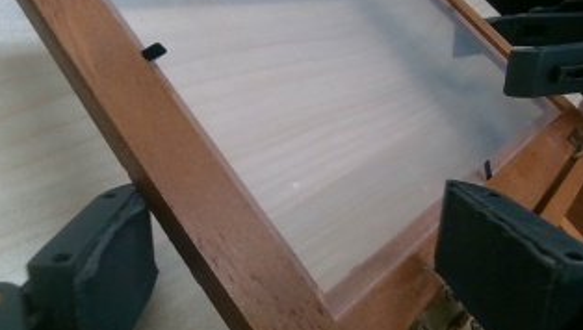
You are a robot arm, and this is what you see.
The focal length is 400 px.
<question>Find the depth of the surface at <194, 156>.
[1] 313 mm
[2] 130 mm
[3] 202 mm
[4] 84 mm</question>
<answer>4</answer>
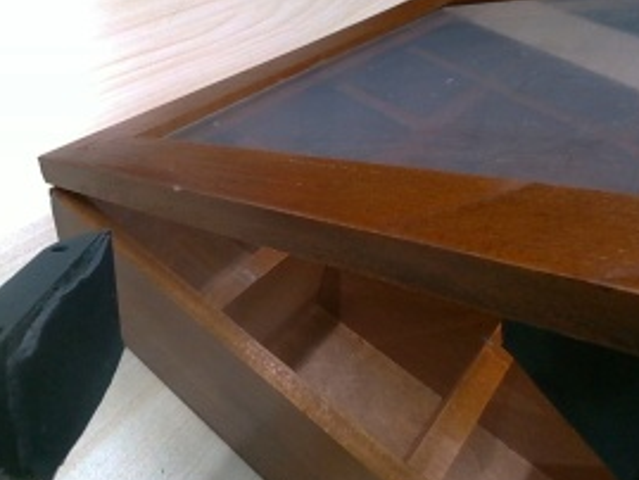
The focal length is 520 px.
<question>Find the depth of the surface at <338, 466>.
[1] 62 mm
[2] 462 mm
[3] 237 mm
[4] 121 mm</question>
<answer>4</answer>
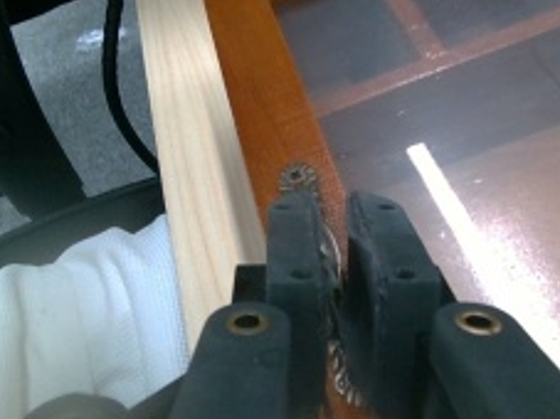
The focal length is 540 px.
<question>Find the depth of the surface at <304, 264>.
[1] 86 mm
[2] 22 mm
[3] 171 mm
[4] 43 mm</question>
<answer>1</answer>
